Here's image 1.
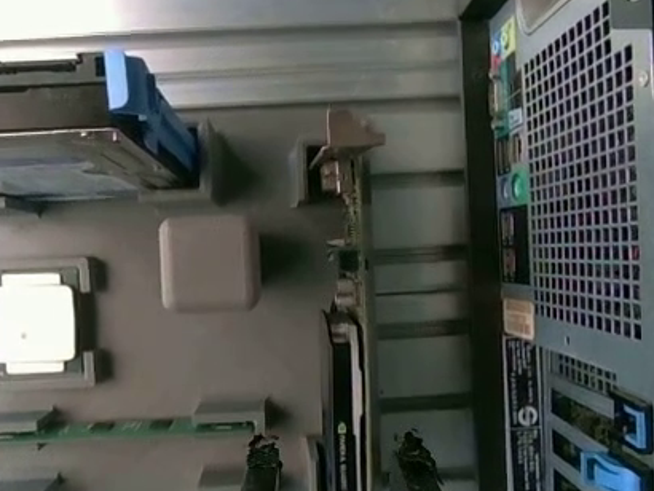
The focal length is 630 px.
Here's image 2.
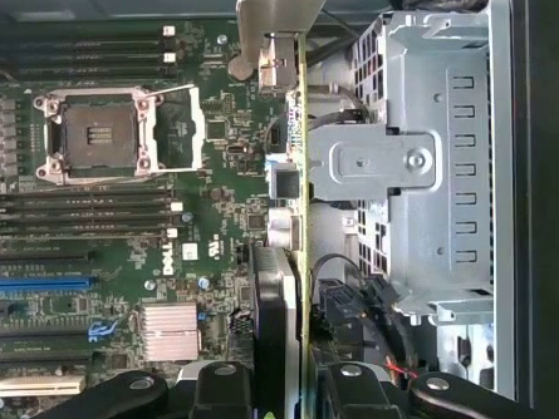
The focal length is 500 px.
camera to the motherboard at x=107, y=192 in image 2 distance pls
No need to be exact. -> 386 mm
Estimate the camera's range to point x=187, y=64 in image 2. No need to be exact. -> 386 mm
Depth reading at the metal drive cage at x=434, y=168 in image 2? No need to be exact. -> 323 mm
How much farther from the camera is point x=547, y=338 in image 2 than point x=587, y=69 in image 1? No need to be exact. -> 43 mm
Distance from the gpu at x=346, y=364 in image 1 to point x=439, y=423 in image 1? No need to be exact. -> 109 mm
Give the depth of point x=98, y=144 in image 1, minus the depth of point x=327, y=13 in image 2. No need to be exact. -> -181 mm
